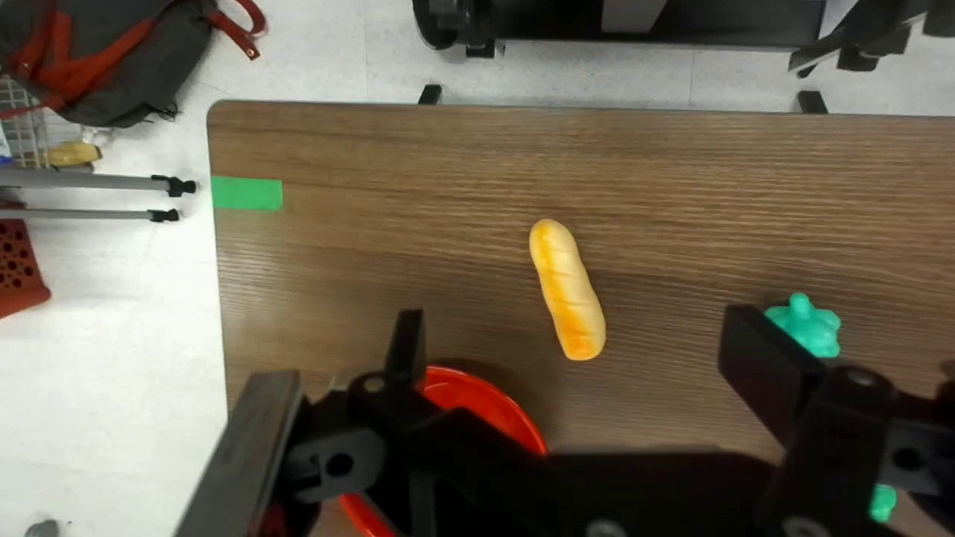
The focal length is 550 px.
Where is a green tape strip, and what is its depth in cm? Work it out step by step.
Location: (247, 193)
Endpoints: (211, 192), (282, 195)
Size in pixels = √((282 − 211)² + (195 − 192)²) = 71 px
Physical size ≈ 5.7 cm
Distance = focal length × physical size / size in pixels = 550 × 5.7 / 71 = 44.2 cm
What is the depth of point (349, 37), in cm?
103.4
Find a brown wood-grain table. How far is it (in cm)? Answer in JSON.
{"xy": [359, 246], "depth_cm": 41.3}
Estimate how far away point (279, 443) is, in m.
0.10
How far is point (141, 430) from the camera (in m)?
1.35
